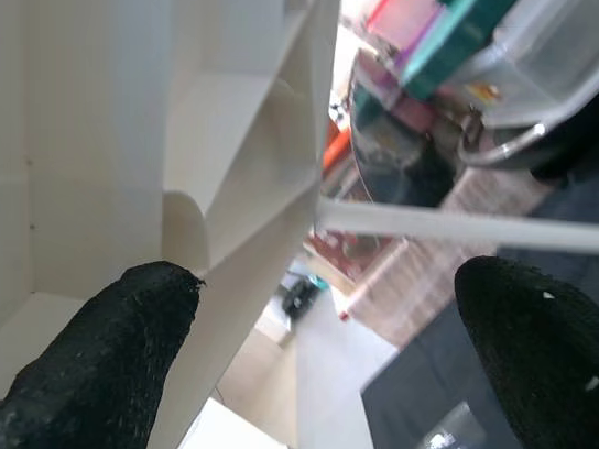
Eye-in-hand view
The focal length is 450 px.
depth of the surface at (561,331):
67 mm
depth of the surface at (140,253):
100 mm
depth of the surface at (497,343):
85 mm
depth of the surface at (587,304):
72 mm
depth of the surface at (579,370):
63 mm
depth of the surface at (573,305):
70 mm
